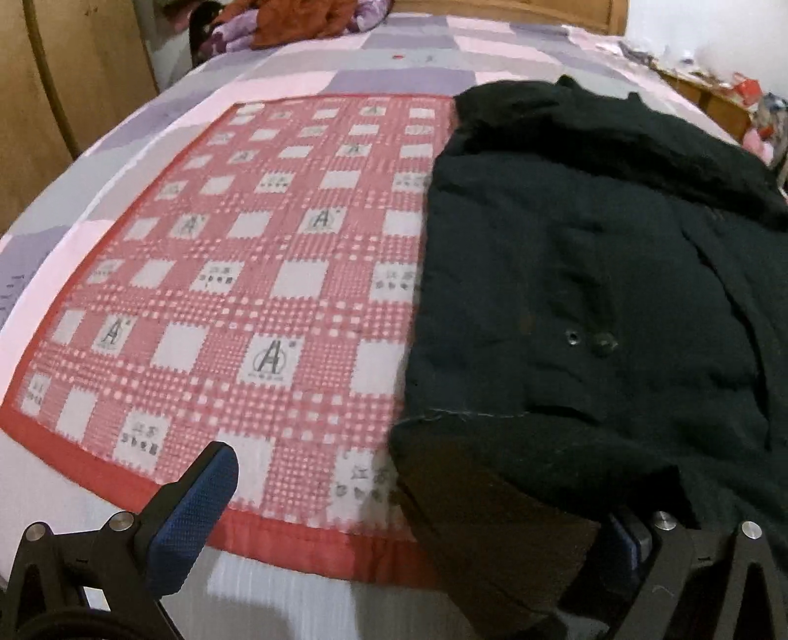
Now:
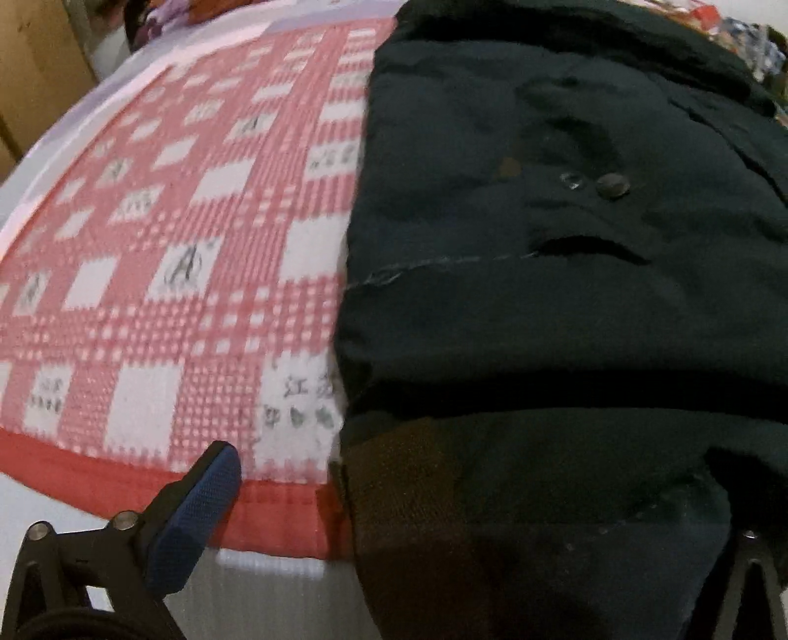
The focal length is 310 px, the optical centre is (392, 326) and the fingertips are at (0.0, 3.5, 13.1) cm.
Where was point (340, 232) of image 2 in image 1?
[397, 359]
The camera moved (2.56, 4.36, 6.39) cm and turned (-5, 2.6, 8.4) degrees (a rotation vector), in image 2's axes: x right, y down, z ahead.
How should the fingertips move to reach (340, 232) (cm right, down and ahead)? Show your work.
In image 1: (397, 359)
Lens distortion: small
Corrected for the turn = (397, 359) rotated by (5, -2.6, -8.4) degrees = (386, 332)
Disparity in y = 332 - 232 = 100 px
Pixels from centre = 332 - 326 = 6 px
Depth = (focal length * move down - pixels from centre * move ahead) / disparity = (310 * 4.36 - 6 * 6.39) / 100 = (1351.6 - 38.34) / 100 = 1313.26 / 100 = 13.1 cm
Right of the camera: about -2.3 cm
Down from the camera: about -4.2 cm
From the fingertips = (right, down, depth) - fingertips = (-2.3, -4.2, 13.1) - (0.0, 3.5, 13.1) = (-2.3, -7.7, 0.0) cm
Between the fingers? no
